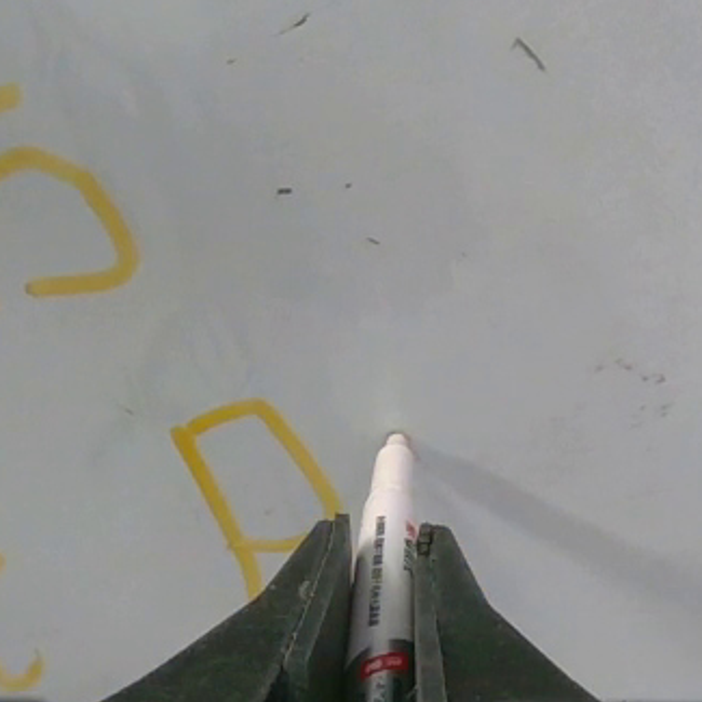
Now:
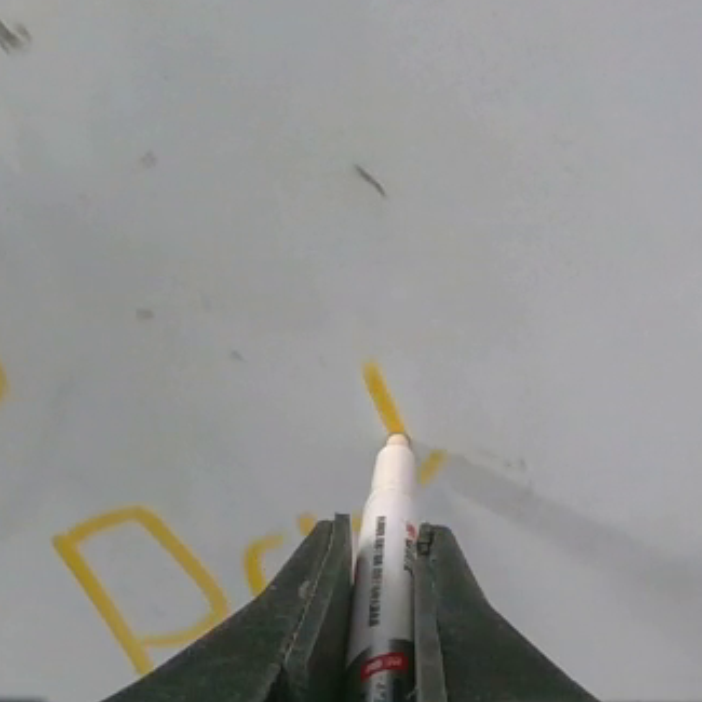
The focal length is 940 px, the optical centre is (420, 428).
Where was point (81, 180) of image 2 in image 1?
[228, 38]
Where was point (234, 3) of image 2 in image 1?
out of view
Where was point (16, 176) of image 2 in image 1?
[163, 31]
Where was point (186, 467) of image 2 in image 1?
[312, 355]
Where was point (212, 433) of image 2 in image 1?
[341, 318]
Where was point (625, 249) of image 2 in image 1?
out of view
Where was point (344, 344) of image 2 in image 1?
[482, 227]
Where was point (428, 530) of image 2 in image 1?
on the gripper
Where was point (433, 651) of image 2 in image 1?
on the gripper
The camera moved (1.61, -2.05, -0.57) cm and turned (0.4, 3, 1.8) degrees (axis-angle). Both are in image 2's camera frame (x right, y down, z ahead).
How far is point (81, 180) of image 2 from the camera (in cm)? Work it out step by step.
In image 1: (228, 38)
Lens distortion: small
With the camera's turn undone = (228, 38) rotated by (-0.4, -3, -1.8) degrees = (165, 48)
Shift in y = 48 - 180 = -132 px
Pixels from centre = 48 - 428 = -380 px
Depth = (focal length * move down - pixels from centre * move ahead) / shift = (940 * (-2.05) - (-380) * (-0.57)) / (-132) = (-1927 - 216.6) / (-132) = -2143.6 / (-132) = 16.2 cm
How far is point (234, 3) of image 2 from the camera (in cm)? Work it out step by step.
In image 1: out of view, so can't triangulate
Depth ~ 15.1 cm
